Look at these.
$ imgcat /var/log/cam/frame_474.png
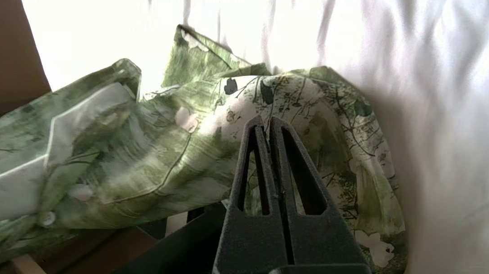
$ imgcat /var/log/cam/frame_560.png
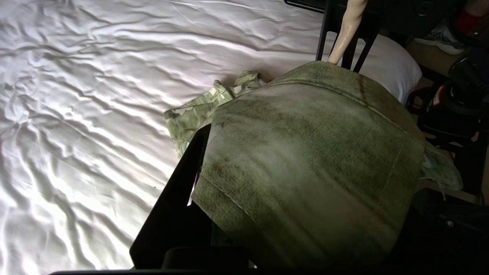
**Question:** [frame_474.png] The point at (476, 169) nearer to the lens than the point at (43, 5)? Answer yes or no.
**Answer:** yes

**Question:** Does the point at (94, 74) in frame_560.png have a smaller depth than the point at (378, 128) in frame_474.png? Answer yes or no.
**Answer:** no

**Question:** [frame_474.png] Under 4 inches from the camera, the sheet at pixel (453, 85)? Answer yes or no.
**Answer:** no

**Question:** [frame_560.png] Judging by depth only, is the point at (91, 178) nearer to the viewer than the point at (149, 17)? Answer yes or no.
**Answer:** yes

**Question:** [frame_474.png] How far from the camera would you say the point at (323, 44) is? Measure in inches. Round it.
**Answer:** 11 inches

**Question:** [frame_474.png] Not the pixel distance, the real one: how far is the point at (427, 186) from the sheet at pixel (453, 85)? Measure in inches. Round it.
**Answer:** 4 inches

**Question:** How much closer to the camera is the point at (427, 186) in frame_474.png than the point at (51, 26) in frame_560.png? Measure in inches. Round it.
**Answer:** 13 inches

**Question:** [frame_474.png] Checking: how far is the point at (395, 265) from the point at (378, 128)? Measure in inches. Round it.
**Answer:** 7 inches

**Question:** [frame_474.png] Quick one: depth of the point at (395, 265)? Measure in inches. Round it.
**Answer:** 13 inches

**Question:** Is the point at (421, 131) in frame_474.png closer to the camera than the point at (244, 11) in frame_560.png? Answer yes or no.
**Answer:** yes

